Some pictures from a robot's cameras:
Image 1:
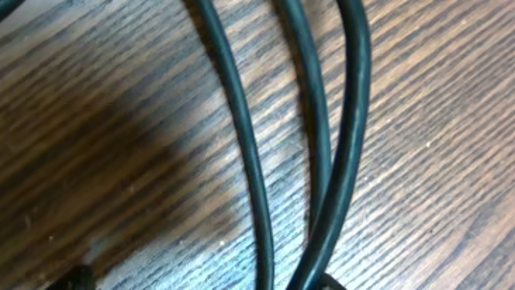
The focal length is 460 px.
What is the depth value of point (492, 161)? approx. 141 mm
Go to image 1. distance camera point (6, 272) approx. 95 mm
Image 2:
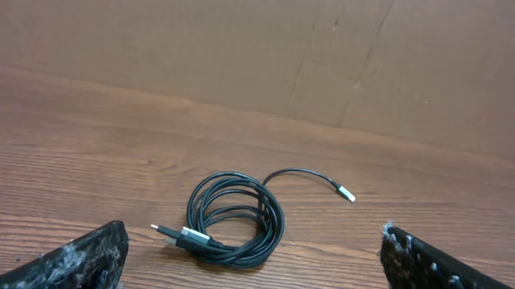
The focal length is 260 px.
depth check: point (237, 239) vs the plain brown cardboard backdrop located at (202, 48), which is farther the plain brown cardboard backdrop located at (202, 48)
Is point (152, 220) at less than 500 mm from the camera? yes
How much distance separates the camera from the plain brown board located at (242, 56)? approx. 547 mm
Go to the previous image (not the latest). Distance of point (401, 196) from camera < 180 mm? yes
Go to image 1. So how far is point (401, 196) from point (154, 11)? approx. 83 mm
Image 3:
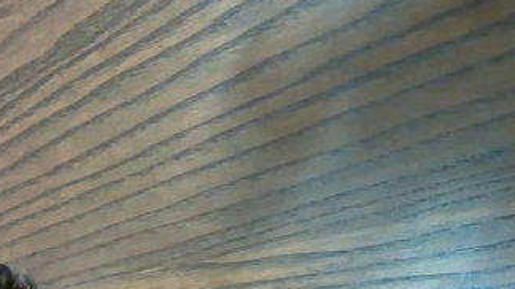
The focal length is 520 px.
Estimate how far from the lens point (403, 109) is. approx. 161 mm
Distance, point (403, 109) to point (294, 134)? approx. 37 mm
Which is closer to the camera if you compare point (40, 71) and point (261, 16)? point (261, 16)
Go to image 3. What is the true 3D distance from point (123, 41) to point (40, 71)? approx. 41 mm
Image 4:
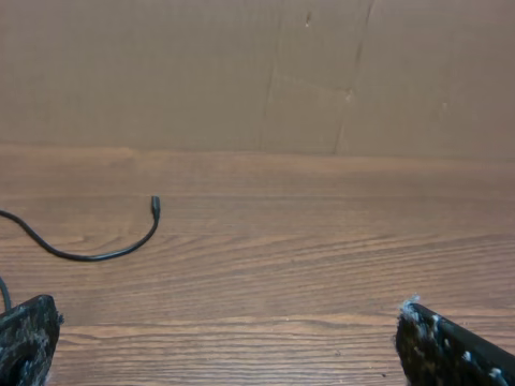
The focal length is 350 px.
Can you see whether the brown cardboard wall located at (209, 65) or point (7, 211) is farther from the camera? the brown cardboard wall located at (209, 65)
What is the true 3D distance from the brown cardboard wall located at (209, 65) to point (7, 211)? approx. 356 mm
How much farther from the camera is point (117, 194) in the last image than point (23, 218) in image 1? 357 mm
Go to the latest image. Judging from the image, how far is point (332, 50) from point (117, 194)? approx. 414 mm
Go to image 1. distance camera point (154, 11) approx. 95 mm
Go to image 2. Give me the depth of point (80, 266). approx. 71 mm
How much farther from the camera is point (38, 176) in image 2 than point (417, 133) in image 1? 180 mm
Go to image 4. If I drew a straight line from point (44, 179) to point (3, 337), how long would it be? approx. 464 mm
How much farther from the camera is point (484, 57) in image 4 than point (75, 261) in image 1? 548 mm
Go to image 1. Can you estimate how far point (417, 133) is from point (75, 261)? approx. 93 mm
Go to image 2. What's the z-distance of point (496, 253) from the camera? approx. 375 mm
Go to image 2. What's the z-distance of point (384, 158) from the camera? approx. 558 mm
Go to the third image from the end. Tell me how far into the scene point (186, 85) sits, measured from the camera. approx. 567 mm
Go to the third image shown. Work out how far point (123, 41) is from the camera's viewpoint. approx. 186 mm
